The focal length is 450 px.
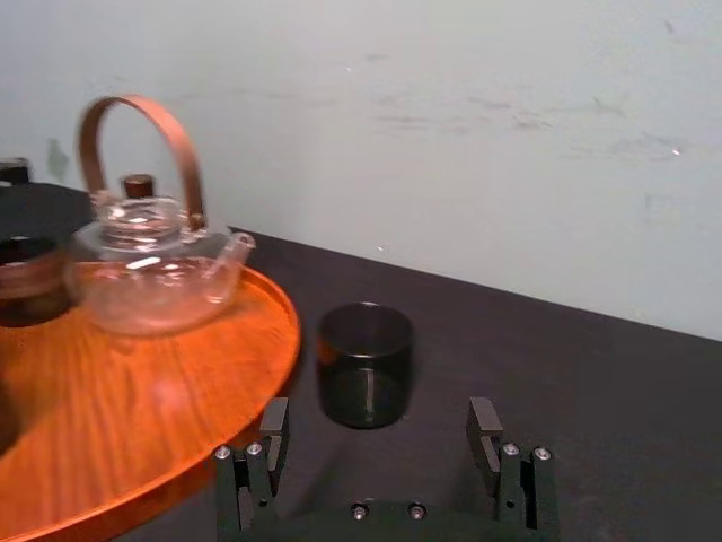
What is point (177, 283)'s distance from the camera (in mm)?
358

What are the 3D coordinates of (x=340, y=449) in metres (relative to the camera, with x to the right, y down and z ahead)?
(-0.014, 0.107, 0.275)

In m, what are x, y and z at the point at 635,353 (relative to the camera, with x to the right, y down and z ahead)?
(0.231, 0.064, 0.373)

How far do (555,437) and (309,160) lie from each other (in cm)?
39.5

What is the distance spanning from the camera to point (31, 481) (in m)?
0.247

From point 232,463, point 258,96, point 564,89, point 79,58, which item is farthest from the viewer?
point 79,58

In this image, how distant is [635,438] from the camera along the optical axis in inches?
11.31

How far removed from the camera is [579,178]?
404 mm

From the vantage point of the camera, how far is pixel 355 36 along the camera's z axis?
44.9 cm

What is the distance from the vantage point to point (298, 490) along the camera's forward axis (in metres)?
0.248

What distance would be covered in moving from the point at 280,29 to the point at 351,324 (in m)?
0.357

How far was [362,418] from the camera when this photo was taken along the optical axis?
28.5cm

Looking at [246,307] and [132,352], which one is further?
[246,307]

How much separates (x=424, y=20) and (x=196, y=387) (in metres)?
0.378

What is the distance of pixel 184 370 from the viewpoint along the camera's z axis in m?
0.339

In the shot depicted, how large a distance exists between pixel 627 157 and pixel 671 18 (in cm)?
10.3

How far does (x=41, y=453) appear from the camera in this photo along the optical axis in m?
0.265

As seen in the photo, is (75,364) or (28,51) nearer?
(75,364)

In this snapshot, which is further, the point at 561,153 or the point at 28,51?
the point at 28,51

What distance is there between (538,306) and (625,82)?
21.0cm

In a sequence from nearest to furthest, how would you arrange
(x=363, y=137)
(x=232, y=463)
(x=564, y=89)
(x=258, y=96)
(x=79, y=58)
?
1. (x=232, y=463)
2. (x=564, y=89)
3. (x=363, y=137)
4. (x=258, y=96)
5. (x=79, y=58)

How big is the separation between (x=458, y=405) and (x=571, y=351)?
5.07 inches

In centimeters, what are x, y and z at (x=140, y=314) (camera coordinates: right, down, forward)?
(-18.0, 2.9, 35.7)
